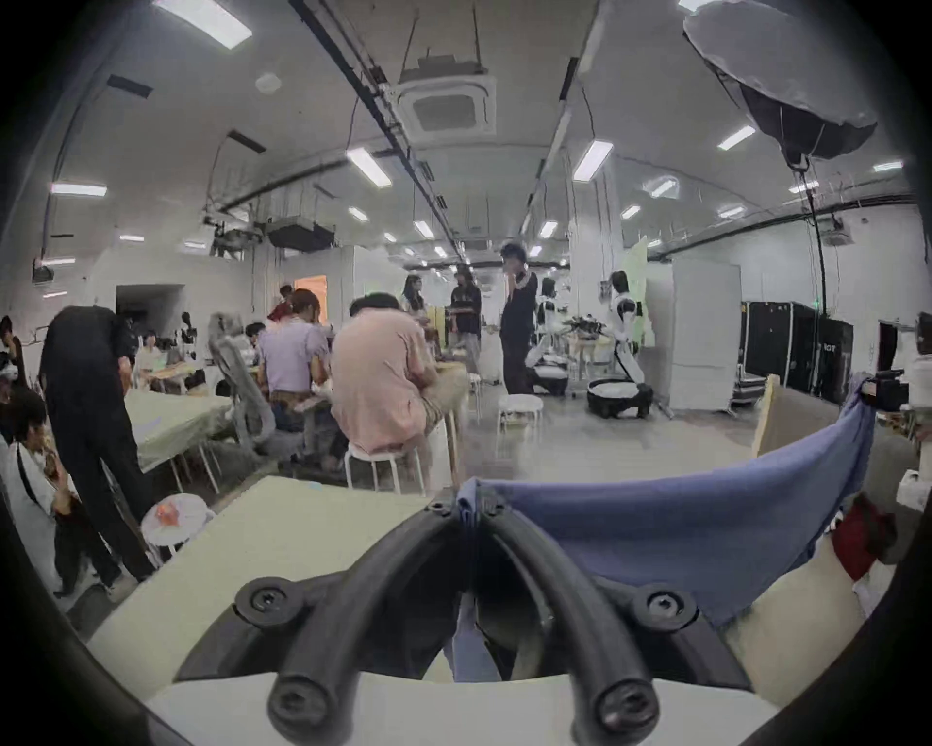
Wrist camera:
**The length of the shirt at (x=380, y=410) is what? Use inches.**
23.2in

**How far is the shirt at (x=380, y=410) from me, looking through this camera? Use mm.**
1041mm

